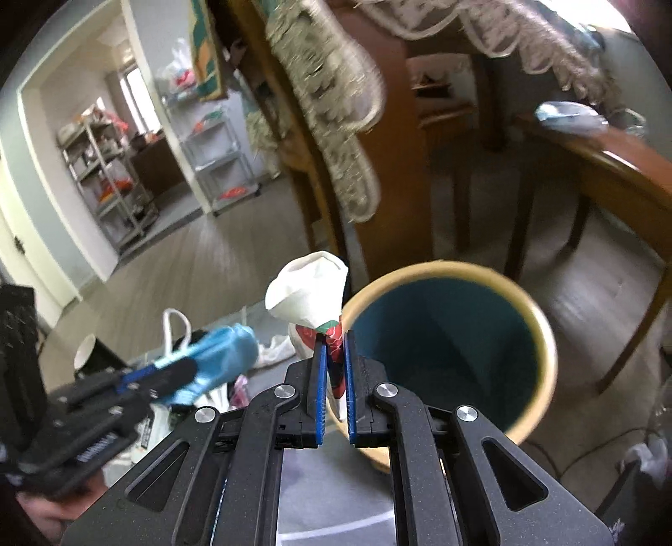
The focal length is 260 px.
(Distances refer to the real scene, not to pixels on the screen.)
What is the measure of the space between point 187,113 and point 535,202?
1771 millimetres

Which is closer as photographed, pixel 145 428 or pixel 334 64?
pixel 334 64

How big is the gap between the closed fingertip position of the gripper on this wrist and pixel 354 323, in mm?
191

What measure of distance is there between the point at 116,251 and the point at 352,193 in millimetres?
2532

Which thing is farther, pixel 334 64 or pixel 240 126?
pixel 240 126

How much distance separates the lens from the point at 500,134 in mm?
1092

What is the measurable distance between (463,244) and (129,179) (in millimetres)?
2770

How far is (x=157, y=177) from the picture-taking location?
266.7 centimetres

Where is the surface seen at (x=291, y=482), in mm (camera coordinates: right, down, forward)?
(-47, 214, 206)

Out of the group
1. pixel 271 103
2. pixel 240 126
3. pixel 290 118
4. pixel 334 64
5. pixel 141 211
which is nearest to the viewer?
pixel 334 64

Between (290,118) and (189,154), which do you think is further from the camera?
(189,154)

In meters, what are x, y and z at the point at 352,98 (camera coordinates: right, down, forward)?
(0.016, -0.181, 0.216)

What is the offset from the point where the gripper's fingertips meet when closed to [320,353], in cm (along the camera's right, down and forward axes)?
(-0.7, -0.7, -3.0)

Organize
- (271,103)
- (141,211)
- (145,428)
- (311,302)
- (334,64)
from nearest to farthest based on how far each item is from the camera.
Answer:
(311,302)
(334,64)
(145,428)
(271,103)
(141,211)

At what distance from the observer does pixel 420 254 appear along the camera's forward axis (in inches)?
15.69

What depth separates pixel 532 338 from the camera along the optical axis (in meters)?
0.225

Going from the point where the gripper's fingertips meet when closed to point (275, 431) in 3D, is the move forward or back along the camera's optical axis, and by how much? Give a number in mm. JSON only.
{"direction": "back", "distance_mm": 66}

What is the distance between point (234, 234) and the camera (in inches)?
47.73

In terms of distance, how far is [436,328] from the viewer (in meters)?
0.393

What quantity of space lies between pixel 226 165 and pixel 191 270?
0.803m

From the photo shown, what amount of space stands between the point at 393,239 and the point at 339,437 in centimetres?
26.8

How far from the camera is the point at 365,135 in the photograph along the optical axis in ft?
0.835

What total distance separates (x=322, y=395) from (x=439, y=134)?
0.537 meters

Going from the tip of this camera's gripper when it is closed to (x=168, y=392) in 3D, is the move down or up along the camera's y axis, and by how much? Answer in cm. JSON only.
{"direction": "down", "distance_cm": 3.4}

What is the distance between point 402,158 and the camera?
11.35 inches

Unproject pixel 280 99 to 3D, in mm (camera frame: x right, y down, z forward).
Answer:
(-88, -280, 329)

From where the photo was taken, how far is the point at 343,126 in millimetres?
258
